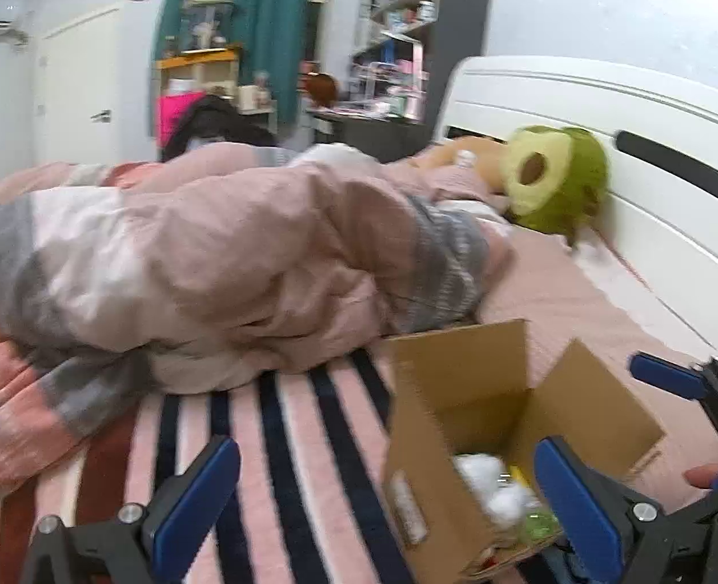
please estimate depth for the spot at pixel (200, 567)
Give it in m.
About 0.222 metres from the camera.
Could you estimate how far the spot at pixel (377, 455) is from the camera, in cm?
It's 35.2 centimetres away.
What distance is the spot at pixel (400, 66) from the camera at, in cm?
Looks like 176.6 centimetres.
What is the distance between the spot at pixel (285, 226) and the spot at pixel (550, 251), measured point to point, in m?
Looks like 0.517 metres.
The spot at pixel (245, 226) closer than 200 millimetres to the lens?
no
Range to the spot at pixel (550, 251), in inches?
The depth is 24.5 inches.
